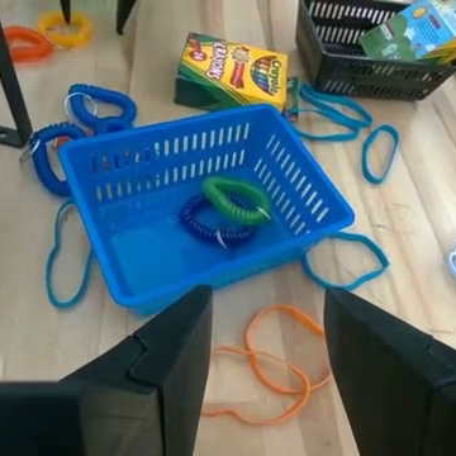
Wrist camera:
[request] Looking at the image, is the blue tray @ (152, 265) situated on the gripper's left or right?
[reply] Pretty sure it's left.
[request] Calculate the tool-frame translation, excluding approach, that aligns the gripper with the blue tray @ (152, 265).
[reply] Go 6.6 cm to the left and 6.1 cm down.
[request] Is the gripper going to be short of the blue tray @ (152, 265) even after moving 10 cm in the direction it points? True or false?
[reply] true
